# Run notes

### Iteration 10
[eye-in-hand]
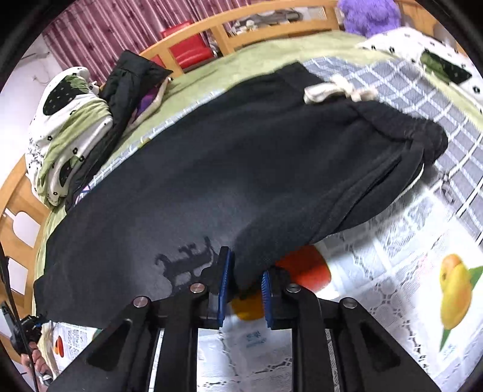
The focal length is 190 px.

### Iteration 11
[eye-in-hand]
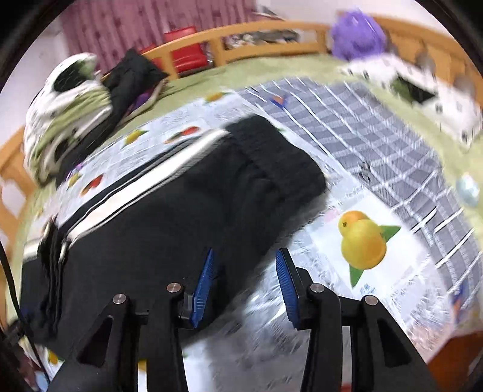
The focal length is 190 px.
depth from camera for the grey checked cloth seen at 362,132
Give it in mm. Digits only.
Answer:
271
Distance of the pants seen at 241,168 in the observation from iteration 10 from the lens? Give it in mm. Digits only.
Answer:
177
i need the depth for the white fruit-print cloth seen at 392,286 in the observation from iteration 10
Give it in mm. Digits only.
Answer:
96
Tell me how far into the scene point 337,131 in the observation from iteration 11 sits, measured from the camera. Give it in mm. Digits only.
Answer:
282
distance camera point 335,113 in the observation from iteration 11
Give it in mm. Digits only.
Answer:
314
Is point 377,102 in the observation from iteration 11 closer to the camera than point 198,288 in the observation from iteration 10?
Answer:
no
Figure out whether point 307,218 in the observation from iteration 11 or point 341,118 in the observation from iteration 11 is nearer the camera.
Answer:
point 307,218 in the observation from iteration 11
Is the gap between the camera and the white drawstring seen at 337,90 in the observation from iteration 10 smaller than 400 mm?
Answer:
yes
